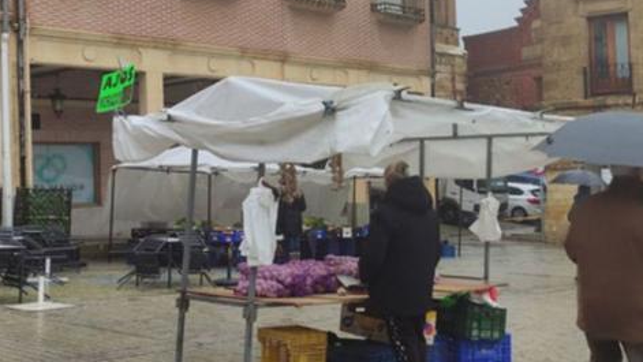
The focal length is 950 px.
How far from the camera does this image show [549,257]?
20.8 meters

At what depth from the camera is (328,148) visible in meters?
5.93

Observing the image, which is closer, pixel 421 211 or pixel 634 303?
pixel 634 303

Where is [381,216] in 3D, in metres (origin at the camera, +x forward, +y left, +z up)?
(6.17, -0.39, -0.23)

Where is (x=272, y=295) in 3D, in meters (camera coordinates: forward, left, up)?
(6.52, 0.33, -0.78)

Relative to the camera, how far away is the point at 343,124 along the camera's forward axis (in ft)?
19.5

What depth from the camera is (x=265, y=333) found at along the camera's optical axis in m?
6.59

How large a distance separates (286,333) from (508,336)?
2.15 m

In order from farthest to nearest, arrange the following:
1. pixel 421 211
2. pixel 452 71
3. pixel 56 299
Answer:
pixel 452 71, pixel 56 299, pixel 421 211

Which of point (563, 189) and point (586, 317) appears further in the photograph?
point (563, 189)

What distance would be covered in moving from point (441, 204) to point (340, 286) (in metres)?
25.7

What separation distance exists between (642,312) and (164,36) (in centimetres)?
1631

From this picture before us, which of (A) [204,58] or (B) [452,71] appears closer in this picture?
(A) [204,58]

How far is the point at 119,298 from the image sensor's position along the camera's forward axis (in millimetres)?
12925

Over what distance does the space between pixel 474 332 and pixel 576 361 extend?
140cm

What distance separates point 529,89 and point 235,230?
25547 millimetres

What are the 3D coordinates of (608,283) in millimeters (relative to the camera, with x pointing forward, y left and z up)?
(5101, -1548, -553)

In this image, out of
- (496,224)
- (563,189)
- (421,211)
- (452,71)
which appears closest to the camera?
(421,211)

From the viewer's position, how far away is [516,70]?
4132 centimetres

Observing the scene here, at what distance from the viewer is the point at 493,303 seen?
7464 mm

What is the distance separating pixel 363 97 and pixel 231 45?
15542mm

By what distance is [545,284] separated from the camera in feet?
49.5

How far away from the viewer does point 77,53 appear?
18.8 meters
